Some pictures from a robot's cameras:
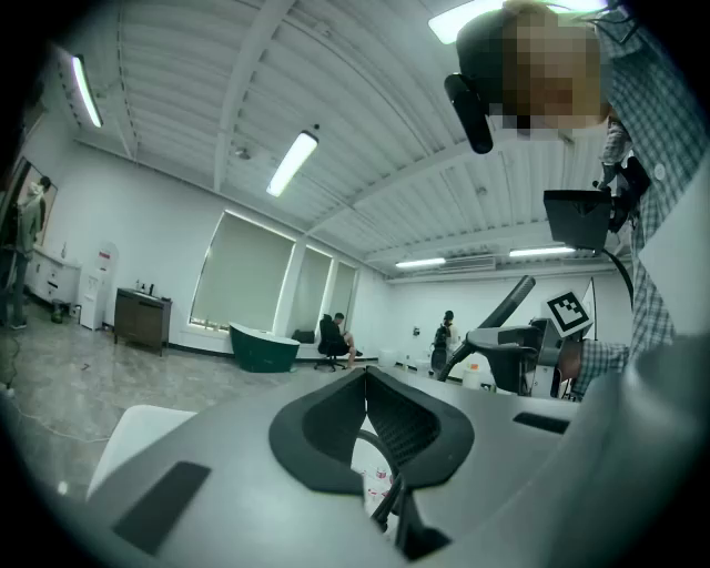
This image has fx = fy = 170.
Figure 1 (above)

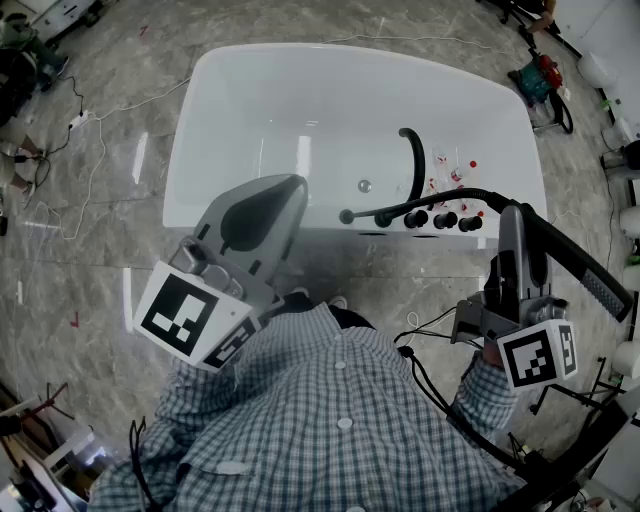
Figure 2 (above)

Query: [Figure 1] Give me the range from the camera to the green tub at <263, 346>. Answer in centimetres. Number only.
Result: 240
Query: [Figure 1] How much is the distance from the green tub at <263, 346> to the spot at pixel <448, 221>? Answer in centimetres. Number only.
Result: 382
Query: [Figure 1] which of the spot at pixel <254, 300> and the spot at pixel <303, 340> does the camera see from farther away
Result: spot at pixel <303, 340>
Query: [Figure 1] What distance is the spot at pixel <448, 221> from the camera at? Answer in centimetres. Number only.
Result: 272
